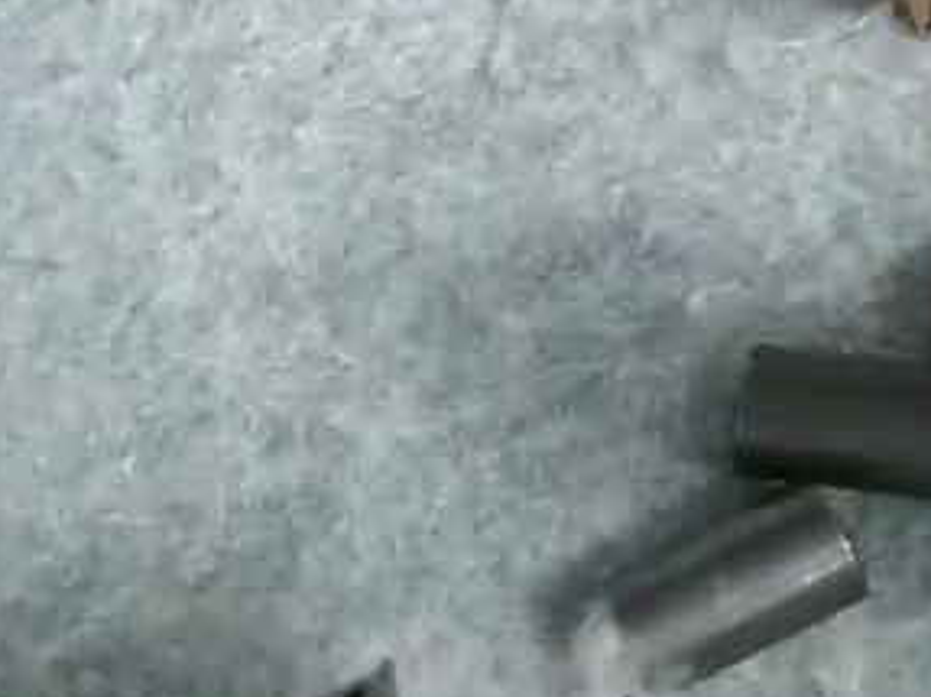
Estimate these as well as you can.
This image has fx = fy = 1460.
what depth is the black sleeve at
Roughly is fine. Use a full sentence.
The image puts the black sleeve at a depth of 18 cm.
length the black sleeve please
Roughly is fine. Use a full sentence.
End to end, the black sleeve spans about 3 cm.
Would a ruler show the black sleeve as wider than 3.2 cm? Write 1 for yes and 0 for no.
0
